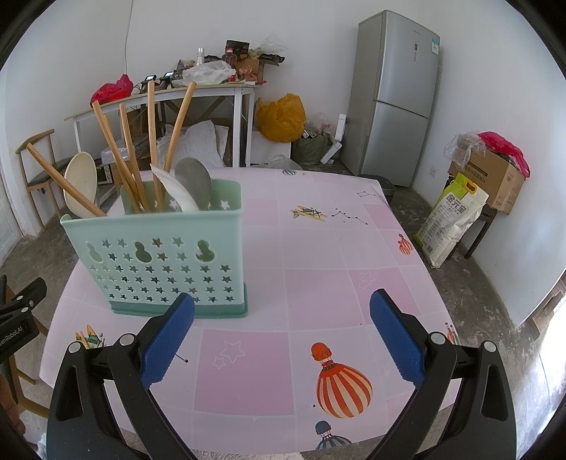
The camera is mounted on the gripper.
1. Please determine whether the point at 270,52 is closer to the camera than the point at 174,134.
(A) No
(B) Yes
A
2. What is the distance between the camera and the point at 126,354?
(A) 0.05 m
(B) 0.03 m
A
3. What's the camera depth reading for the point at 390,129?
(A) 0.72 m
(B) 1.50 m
B
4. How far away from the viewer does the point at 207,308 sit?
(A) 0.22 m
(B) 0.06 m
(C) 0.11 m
A
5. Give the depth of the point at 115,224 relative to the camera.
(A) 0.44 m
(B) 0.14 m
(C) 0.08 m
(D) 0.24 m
B
